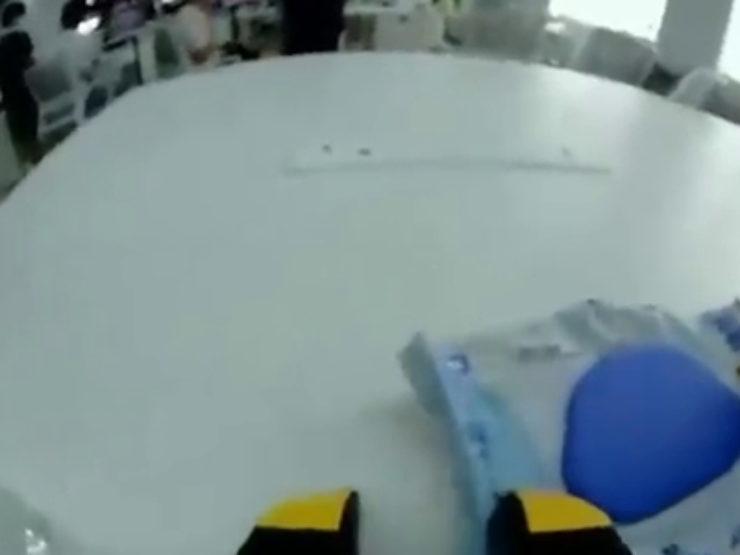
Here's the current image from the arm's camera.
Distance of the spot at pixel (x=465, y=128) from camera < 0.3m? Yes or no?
No.
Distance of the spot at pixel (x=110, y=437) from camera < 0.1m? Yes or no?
No.
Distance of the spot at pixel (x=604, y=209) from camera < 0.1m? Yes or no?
No.
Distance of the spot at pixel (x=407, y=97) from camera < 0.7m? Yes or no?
Yes.
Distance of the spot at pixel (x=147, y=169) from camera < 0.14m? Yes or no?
No.
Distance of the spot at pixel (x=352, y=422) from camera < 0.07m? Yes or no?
No.
